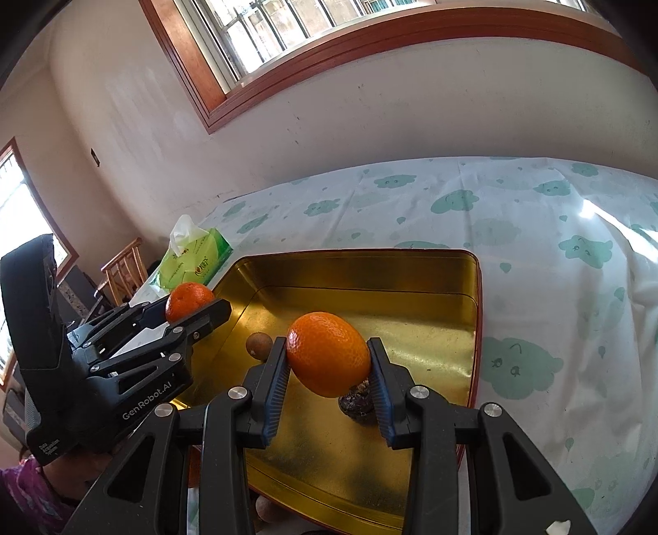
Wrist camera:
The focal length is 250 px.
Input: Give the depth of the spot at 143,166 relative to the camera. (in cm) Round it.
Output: ~110 cm.
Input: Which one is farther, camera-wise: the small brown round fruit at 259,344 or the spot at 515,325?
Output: The small brown round fruit at 259,344.
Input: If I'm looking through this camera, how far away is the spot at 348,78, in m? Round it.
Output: ~0.42 m.
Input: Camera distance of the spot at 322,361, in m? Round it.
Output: ~0.09 m.
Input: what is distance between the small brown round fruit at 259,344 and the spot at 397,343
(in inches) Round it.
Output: ~4 in.
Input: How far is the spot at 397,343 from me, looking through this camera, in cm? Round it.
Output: ~18 cm.
